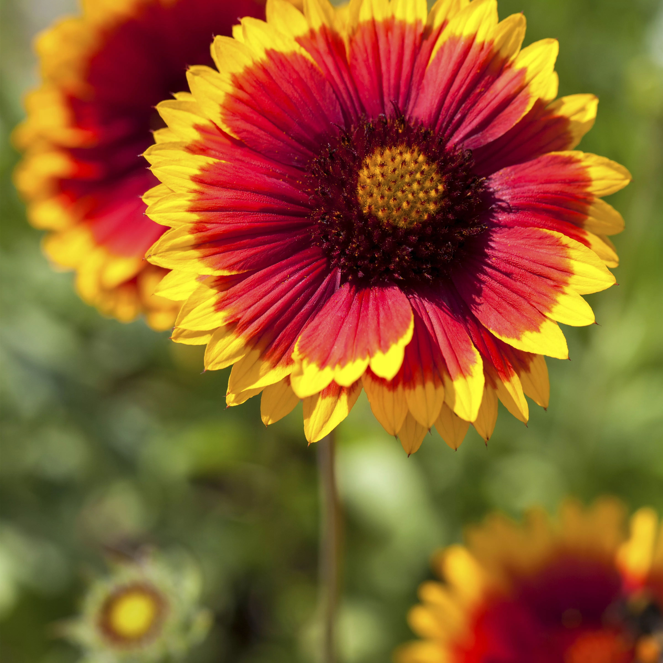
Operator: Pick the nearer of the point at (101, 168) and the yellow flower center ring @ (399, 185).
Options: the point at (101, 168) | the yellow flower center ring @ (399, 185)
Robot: the yellow flower center ring @ (399, 185)
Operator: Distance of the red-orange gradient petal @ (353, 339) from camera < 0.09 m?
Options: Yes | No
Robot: No
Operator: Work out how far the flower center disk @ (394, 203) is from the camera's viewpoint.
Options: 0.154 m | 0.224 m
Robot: 0.154 m
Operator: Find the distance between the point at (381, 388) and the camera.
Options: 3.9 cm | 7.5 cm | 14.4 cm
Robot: 14.4 cm
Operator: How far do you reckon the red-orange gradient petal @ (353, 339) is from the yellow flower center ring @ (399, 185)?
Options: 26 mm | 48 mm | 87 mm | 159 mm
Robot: 26 mm
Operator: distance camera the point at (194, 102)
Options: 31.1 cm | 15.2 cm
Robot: 15.2 cm
